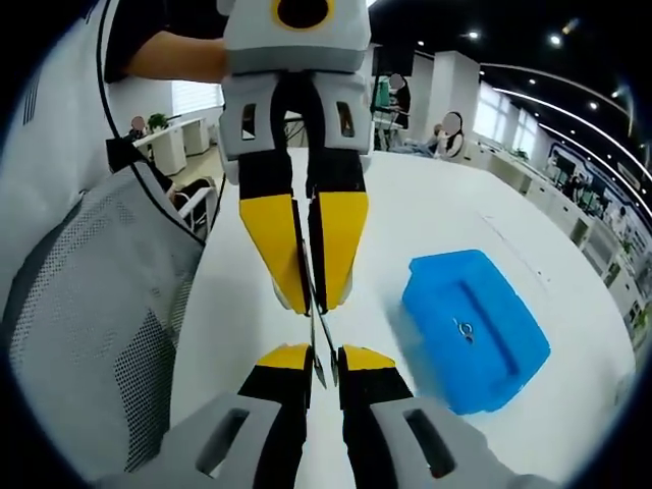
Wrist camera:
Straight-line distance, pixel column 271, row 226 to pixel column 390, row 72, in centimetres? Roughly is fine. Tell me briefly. They're about 211 cm apart.
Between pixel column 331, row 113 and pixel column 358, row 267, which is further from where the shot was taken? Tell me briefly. I'd go with pixel column 358, row 267.
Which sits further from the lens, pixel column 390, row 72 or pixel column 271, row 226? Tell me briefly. It's pixel column 390, row 72.
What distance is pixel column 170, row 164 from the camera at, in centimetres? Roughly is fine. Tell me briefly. Looks like 244 cm.
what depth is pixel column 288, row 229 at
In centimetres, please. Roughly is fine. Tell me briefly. 8 cm or so.
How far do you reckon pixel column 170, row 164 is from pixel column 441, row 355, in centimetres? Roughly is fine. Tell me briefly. Approximately 365 cm.
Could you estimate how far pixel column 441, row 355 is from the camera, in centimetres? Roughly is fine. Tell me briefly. 16 cm or so.
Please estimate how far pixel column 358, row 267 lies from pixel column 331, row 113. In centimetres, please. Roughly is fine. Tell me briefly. It's about 20 cm.
